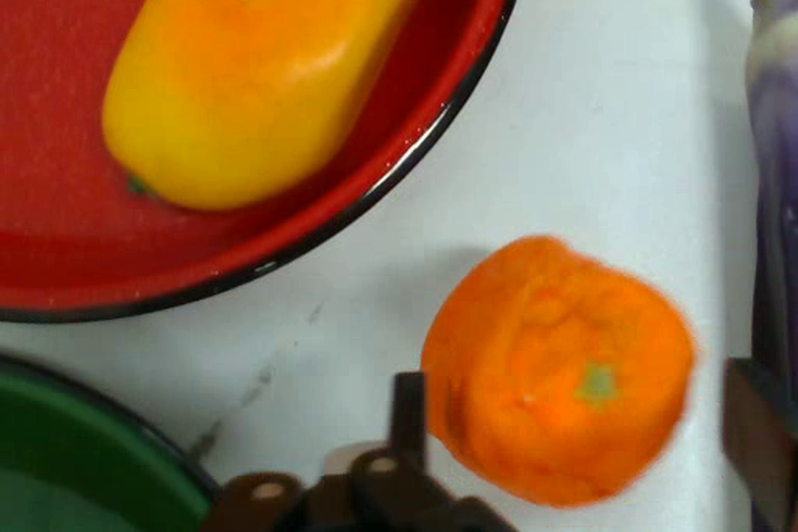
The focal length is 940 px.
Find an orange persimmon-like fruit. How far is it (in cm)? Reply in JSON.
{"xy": [557, 362], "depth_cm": 18.8}
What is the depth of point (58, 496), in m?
0.24
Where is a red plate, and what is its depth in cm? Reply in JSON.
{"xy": [38, 231], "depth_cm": 24.8}
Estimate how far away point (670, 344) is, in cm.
19.1
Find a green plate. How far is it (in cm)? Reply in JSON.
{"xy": [66, 510], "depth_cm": 24.5}
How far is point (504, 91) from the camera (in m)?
0.26
